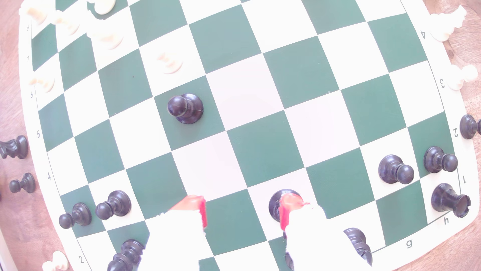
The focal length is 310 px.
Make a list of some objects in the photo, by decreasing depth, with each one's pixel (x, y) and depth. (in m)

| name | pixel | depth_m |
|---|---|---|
| black chess pawn | [27, 183] | 0.196 |
| black chess pawn | [18, 147] | 0.192 |
| white chess pawn | [46, 84] | 0.191 |
| black chess pawn | [80, 214] | 0.190 |
| black chess pawn | [118, 203] | 0.187 |
| green white chessboard | [347, 106] | 0.186 |
| white chess pawn | [70, 26] | 0.185 |
| white chess pawn | [170, 64] | 0.185 |
| black chess pawn | [357, 238] | 0.177 |
| black chess pawn | [392, 169] | 0.175 |
| black chess pawn | [435, 160] | 0.173 |
| black chess pawn | [469, 127] | 0.172 |
| white chess pawn | [457, 77] | 0.172 |
| black chess pawn | [187, 108] | 0.170 |
| black chess pawn | [444, 198] | 0.169 |
| white chess knight | [100, 31] | 0.167 |
| white chess knight | [442, 25] | 0.165 |

